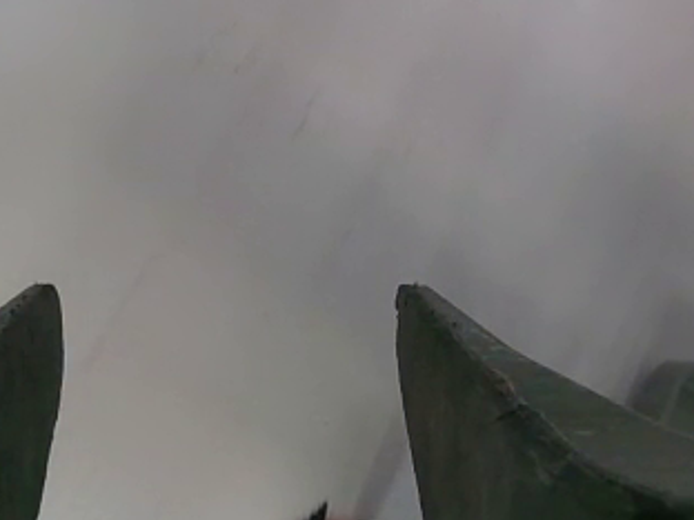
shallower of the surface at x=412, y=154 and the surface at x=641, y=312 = the surface at x=412, y=154
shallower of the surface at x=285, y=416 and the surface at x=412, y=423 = the surface at x=412, y=423
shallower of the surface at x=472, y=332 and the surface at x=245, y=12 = the surface at x=472, y=332
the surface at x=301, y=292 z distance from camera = 352 millimetres
